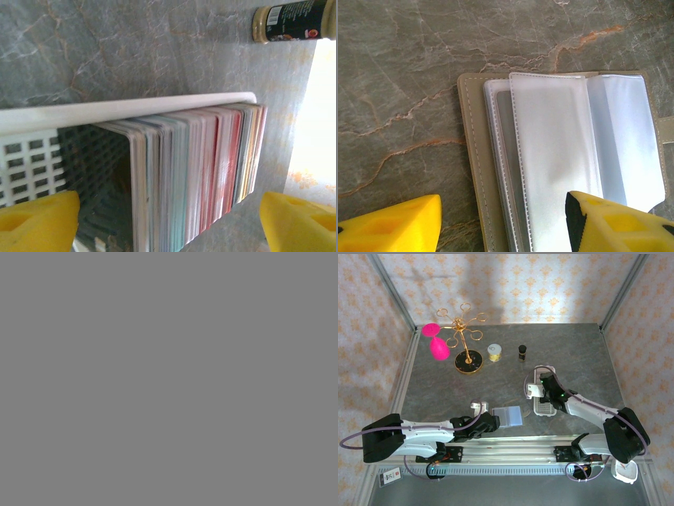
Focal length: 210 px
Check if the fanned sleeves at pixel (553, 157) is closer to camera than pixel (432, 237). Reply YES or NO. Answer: NO.
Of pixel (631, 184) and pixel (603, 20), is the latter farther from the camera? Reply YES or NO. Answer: YES.
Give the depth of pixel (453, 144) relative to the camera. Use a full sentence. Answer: The scene depth at pixel (453, 144) is 10.0 centimetres.
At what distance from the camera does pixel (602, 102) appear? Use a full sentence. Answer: Pixel (602, 102) lies at roughly 13.3 centimetres from the camera.
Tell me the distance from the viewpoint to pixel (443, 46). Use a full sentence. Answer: The range from the camera to pixel (443, 46) is 10.3 centimetres.
